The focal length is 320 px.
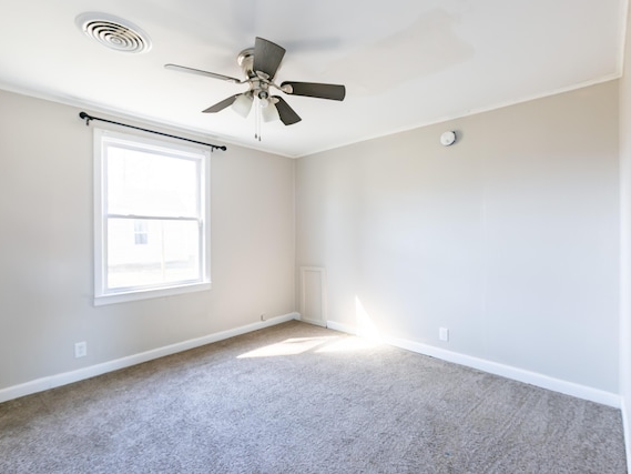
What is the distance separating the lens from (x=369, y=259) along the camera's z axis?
13.2 feet

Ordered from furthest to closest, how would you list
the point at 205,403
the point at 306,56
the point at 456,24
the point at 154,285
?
the point at 154,285 > the point at 205,403 > the point at 306,56 > the point at 456,24

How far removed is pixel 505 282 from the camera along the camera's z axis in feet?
9.59

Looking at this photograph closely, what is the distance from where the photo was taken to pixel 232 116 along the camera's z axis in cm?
323

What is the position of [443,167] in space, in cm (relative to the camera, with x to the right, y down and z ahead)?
(134, -73, 333)

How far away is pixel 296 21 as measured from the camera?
1.81 m

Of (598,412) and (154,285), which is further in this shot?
(154,285)

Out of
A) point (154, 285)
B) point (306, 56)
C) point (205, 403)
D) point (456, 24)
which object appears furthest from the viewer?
point (154, 285)

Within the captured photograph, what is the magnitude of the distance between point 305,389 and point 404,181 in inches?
94.9

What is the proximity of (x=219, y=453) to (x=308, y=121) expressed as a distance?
2.97 metres

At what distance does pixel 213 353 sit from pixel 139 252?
4.44 feet

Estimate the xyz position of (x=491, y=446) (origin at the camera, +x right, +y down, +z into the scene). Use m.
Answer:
(1.11, 1.32, 2.00)

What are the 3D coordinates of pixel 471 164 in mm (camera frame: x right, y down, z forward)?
(1540, -710, 3122)

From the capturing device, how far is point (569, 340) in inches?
102

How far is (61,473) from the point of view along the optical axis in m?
1.84

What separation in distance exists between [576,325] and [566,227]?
2.64ft

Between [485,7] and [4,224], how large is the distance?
12.1 ft

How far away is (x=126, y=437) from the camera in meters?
2.15

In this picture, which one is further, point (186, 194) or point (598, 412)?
point (186, 194)

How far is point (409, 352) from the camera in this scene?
3548 mm

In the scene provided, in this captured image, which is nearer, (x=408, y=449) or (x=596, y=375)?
(x=408, y=449)

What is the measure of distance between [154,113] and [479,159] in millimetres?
3225

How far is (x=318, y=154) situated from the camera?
4582mm
